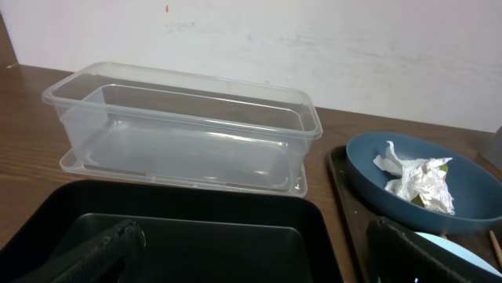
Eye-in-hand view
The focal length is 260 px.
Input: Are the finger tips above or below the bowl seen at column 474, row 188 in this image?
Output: below
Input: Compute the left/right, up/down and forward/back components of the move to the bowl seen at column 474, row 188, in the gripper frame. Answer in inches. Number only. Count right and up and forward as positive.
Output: (12.4, -5.6, 8.7)
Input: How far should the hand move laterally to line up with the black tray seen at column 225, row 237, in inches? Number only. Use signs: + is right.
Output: -1.1
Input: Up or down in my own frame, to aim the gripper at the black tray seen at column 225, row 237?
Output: down
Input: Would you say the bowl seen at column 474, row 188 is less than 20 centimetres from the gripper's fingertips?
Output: no
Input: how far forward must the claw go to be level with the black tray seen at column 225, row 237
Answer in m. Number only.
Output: 0.131
